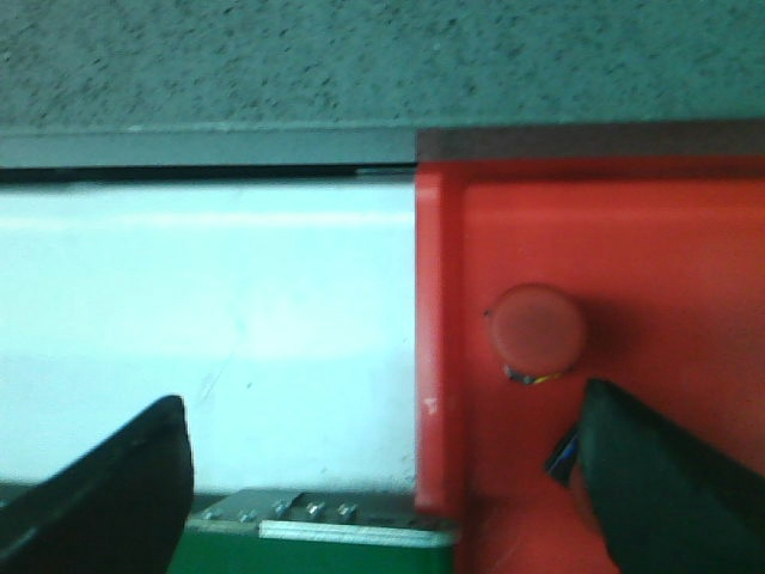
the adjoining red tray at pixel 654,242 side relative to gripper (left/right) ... right
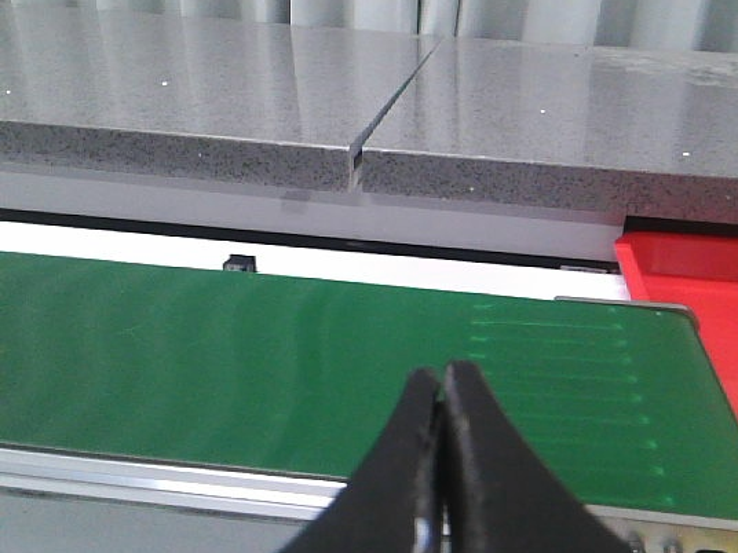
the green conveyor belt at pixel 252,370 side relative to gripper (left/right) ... left
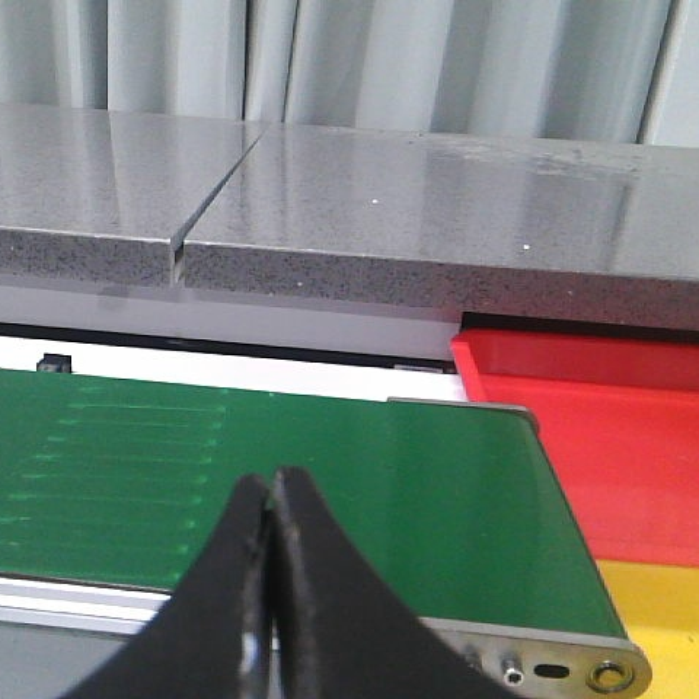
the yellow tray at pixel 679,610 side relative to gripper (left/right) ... right
